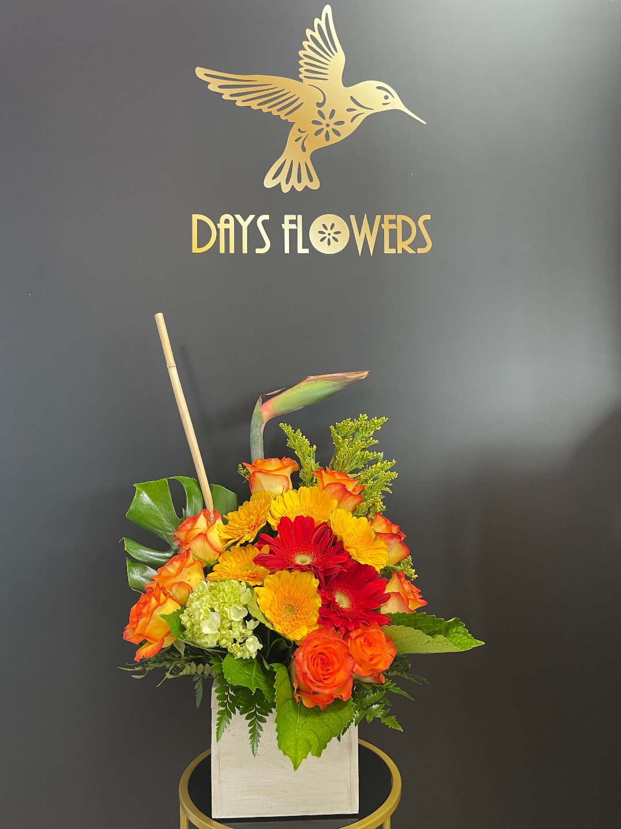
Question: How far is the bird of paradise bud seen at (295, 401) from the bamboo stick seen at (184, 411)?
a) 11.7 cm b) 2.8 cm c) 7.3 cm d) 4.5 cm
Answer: a

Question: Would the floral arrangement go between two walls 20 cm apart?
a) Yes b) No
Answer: b

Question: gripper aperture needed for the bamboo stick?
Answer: 1.0 cm

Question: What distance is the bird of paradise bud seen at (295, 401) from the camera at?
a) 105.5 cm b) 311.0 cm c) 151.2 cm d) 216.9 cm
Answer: a

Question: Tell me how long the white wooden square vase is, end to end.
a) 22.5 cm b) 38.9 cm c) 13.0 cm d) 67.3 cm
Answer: c

